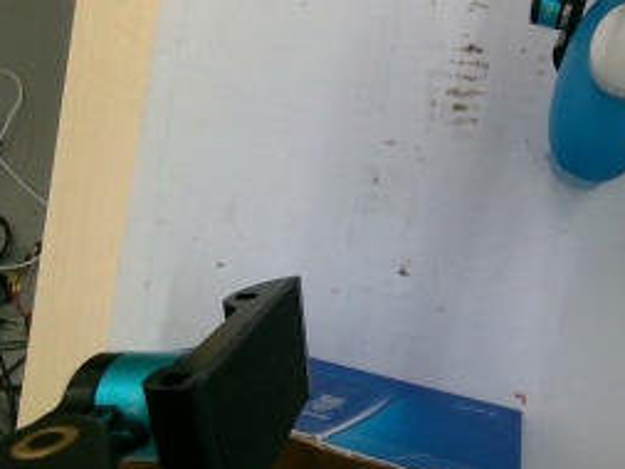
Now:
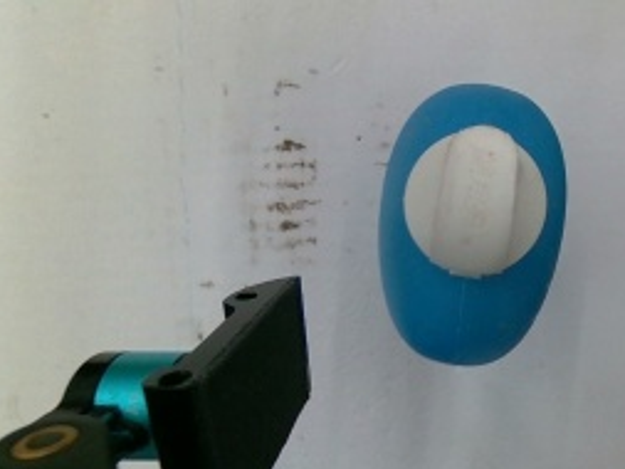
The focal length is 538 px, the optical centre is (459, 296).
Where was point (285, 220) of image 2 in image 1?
[457, 103]
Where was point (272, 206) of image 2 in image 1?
[450, 91]
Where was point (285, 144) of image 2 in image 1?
[468, 47]
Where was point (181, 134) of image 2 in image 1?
[395, 30]
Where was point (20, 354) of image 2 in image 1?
[244, 173]
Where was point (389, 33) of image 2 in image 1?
out of view
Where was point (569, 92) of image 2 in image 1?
out of view
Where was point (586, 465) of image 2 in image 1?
out of view
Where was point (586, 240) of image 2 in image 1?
out of view
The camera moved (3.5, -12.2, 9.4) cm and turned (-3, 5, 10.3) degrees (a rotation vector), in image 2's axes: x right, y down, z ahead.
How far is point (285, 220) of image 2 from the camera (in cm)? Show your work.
Match in image 1: (457, 103)
Lens distortion: small
Without the rotation = (457, 103) rotated by (3, -5, -10.3) degrees = (372, 77)
Disparity in y = 77 - 220 = -143 px
Pixels from centre = 77 - 296 = -219 px
Depth = (focal length * move down - pixels from centre * move ahead) / disparity = (538 * (-12.2) - (-219) * 9.4) / (-143) = (-6563.6 - (-2058.6)) / (-143) = -4505 / (-143) = 31.5 cm
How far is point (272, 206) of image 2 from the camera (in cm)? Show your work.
Match in image 1: (450, 91)
Lens distortion: small
Without the rotation = (450, 91) rotated by (3, -5, -10.3) degrees = (362, 66)
Disparity in y = 66 - 206 = -140 px
Pixels from centre = 66 - 296 = -230 px
Depth = (focal length * move down - pixels from centre * move ahead) / disparity = (538 * (-12.2) - (-230) * 9.4) / (-140) = (-6563.6 - (-2162)) / (-140) = -4401.6 / (-140) = 31.4 cm
